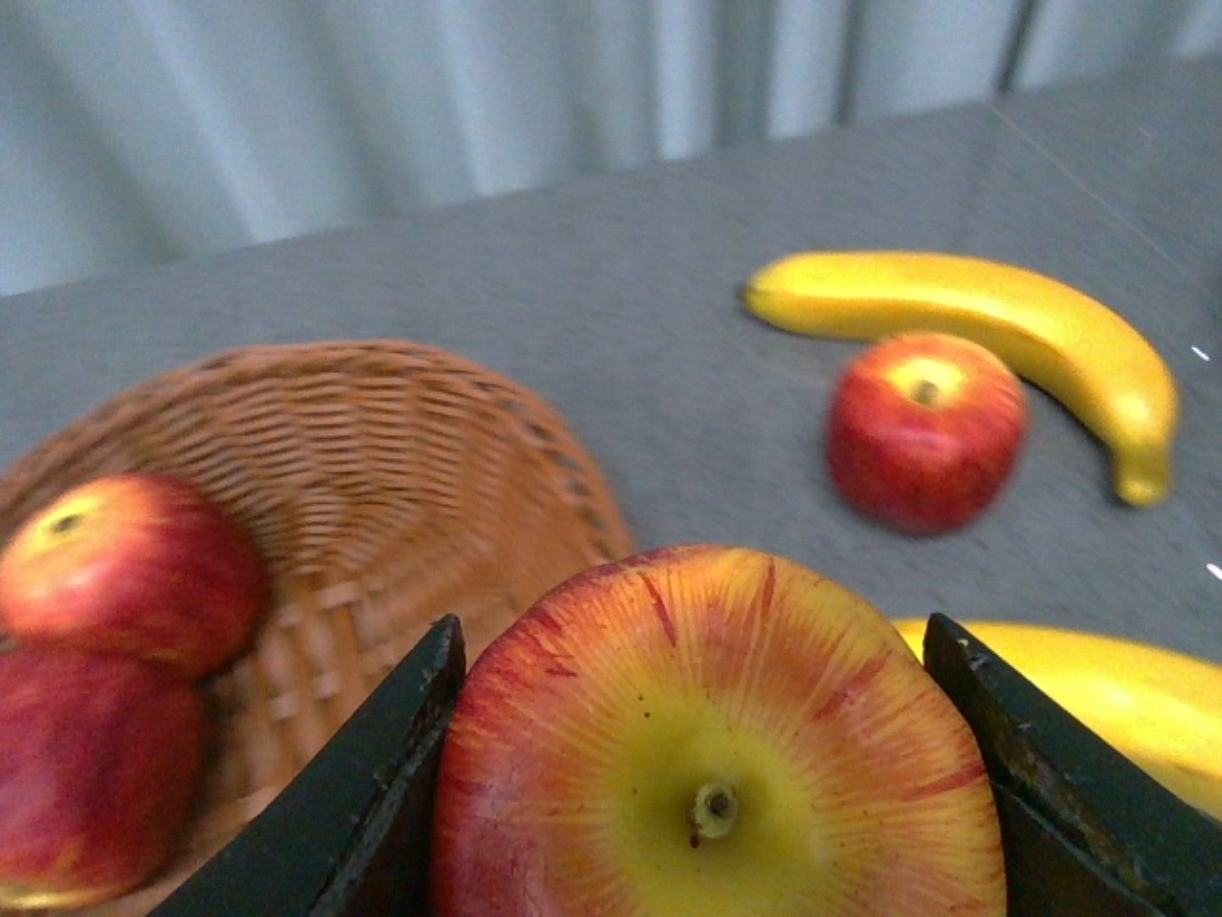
**What gripper opening do I need for the lone apple at pixel (927, 426) in meters? No need to be exact.**
0.07 m

**What's the spatial distance between the wicker basket at pixel (384, 440) and the lone apple at pixel (927, 426) in meters? No need to be exact.**
0.20 m

**How far into the scene is the small banana at pixel (993, 325), counting from the camera in meters? No need to be exact.**
0.33 m

**Between the lone apple at pixel (927, 426) and the wicker basket at pixel (384, 440), what's closest to the camera?**
The lone apple

**In terms of distance to the camera, which is greater: the grey bench at pixel (631, 268) or the red apple at pixel (716, 747)?**
The grey bench

**Please estimate how far the small banana at pixel (993, 325) lies from the larger banana at pixel (1108, 709). [meters] No need to be exact.**
0.18 m

